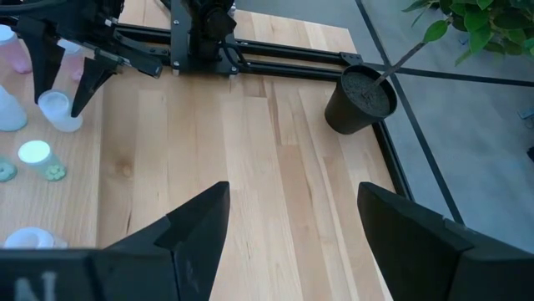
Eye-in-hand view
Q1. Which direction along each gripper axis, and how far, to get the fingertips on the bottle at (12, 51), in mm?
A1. 348 to the left, 55 up, 271 forward

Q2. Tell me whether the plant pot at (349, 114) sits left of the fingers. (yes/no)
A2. No

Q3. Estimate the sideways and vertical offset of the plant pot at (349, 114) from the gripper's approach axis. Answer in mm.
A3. 139 to the right, 58 down

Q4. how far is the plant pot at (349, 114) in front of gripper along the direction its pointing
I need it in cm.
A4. 40.2

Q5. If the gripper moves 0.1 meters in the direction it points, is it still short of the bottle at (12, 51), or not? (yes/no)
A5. Yes

